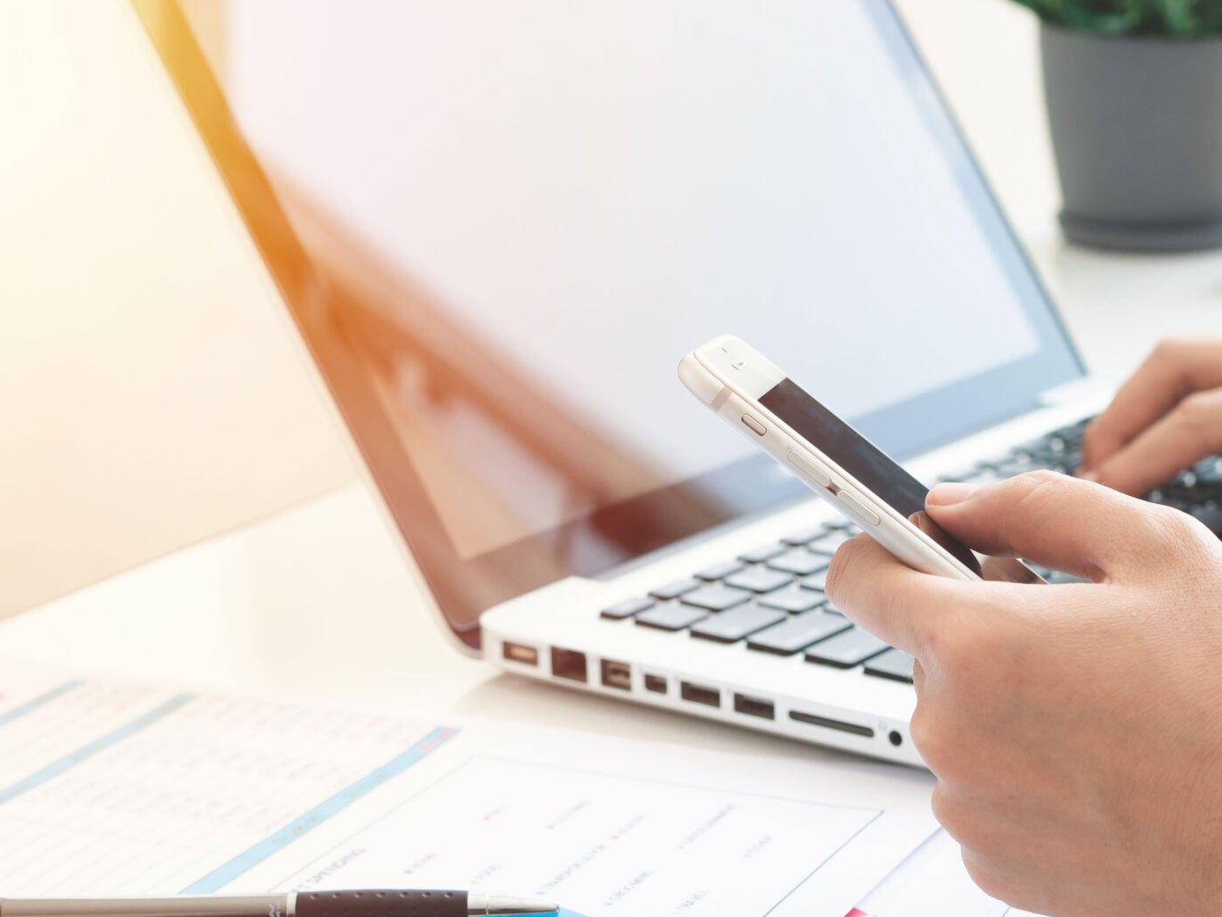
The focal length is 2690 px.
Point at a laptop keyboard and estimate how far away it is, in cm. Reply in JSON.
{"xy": [799, 561], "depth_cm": 81.5}
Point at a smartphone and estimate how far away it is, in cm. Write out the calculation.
Position in the image: (835, 457)
Opposite edges: (691, 353), (1038, 580)
Size in pixels = sqrt((1038 - 691)**2 + (580 - 353)**2) = 415 px
Physical size ~ 9.8 cm
Depth = focal length * physical size / size in pixels = 2690 * 9.8 / 415 = 63.5 cm
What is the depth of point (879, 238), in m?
0.980
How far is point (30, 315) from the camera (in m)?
0.893
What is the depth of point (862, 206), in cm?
98.0
